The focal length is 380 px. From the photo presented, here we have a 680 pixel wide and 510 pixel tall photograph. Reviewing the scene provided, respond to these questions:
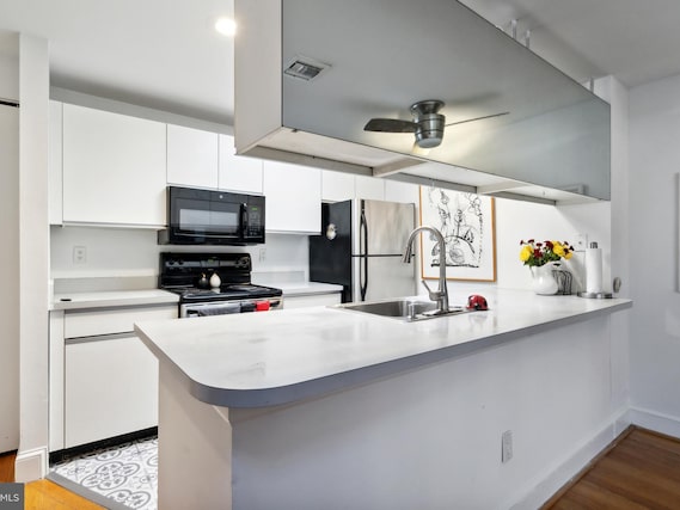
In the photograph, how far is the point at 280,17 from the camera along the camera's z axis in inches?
41.8

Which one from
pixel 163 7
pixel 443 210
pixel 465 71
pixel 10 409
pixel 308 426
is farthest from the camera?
pixel 443 210

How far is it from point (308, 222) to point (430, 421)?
2338 millimetres

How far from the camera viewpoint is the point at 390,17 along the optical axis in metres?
1.28

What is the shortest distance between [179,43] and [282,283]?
214cm

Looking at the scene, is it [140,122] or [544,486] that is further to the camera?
[140,122]

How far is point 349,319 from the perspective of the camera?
5.09 ft

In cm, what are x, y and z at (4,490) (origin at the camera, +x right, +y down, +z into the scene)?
(-161, 113, 176)

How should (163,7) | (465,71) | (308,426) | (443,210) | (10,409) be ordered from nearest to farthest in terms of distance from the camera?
(308,426), (465,71), (163,7), (10,409), (443,210)

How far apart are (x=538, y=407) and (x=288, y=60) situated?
1.89 m

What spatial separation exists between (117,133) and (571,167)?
2.84m

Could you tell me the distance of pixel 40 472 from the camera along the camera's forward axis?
6.51 feet

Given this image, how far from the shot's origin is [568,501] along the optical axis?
1.91 meters

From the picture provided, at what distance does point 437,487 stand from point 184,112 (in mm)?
3130

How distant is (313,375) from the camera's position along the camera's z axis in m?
0.85

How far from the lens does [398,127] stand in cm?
135

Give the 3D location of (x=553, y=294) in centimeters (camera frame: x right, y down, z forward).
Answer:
(139, 26, 255)

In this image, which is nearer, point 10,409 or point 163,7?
point 163,7

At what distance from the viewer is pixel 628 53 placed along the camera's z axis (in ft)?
7.49

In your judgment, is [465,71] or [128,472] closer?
[465,71]

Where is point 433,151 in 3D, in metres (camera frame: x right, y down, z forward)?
(0.35, -0.39, 1.44)

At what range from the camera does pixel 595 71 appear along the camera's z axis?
251 cm

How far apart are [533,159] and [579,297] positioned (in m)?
1.00
